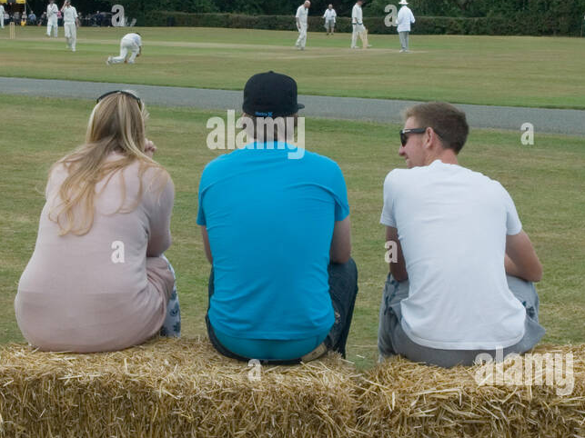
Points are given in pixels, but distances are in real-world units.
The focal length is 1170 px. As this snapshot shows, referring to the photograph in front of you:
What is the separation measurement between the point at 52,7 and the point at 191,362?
59319 millimetres

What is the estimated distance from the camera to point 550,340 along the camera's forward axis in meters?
7.47

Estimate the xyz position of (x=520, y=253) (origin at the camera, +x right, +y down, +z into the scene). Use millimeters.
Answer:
(1112, 165, 5755)

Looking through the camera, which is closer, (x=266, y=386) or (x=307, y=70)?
(x=266, y=386)

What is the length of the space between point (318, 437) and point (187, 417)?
22.9 inches

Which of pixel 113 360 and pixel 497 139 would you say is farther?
pixel 497 139

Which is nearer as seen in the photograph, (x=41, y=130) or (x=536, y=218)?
(x=536, y=218)

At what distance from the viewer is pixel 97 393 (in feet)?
17.0

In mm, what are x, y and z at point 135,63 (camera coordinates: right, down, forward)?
(-4985, -4941, 36802)

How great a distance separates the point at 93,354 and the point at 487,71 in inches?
1222

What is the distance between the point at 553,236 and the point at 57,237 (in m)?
6.66

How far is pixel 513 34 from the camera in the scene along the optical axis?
77.4 m

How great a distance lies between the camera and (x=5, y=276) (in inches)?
365

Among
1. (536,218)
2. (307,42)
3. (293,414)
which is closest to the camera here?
(293,414)

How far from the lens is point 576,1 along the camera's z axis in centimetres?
7754

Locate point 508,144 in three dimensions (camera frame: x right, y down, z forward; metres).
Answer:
(3.22, -1.11, 17.57)

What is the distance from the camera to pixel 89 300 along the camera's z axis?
17.9ft

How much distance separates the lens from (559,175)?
48.6ft

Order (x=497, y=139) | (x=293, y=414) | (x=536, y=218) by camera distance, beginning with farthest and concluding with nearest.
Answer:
(x=497, y=139), (x=536, y=218), (x=293, y=414)

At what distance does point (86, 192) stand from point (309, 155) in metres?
1.07

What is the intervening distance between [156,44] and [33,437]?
48.9 metres

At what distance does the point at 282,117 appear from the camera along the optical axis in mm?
5663

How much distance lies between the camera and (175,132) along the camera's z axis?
1879 centimetres
